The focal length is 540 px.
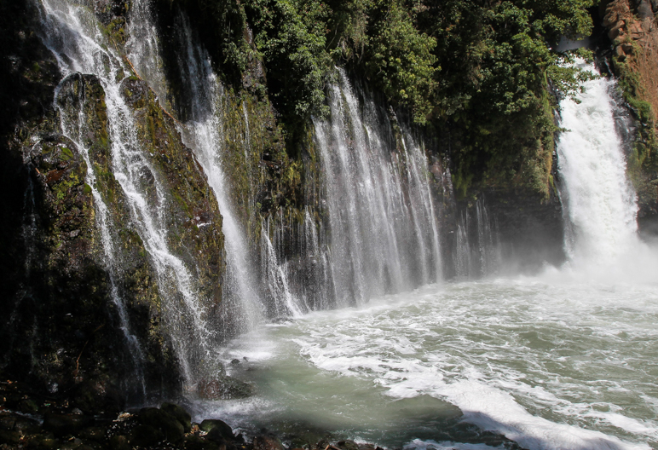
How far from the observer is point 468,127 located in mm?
16582

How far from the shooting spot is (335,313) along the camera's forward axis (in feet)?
41.9

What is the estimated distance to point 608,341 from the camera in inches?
418

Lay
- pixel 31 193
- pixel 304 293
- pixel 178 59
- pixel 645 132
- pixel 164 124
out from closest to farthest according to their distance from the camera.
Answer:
1. pixel 31 193
2. pixel 164 124
3. pixel 178 59
4. pixel 304 293
5. pixel 645 132

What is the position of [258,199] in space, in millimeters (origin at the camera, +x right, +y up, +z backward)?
(-1482, 542, -11630)

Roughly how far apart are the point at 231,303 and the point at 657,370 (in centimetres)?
759

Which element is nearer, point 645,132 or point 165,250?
point 165,250

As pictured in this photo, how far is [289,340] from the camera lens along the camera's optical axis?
1044 cm

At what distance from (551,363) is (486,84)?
9502mm

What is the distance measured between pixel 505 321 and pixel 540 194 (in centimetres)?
743

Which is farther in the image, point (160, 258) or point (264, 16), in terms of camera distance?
point (264, 16)

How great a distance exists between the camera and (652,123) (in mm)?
19293

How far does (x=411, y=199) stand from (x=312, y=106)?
489 centimetres

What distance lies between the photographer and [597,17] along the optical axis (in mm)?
20746

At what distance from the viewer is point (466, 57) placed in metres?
15.7

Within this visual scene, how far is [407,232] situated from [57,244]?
10.2m

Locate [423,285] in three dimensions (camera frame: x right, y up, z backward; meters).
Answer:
(2.88, -1.85, -16.48)

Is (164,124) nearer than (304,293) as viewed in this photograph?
Yes

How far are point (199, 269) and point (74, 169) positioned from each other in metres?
2.32

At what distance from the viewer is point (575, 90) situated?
17.7 meters

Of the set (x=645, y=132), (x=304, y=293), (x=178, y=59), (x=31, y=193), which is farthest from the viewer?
(x=645, y=132)

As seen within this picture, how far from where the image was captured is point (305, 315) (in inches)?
490

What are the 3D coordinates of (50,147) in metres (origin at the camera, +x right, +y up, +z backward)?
(-3.59, 1.00, -7.20)
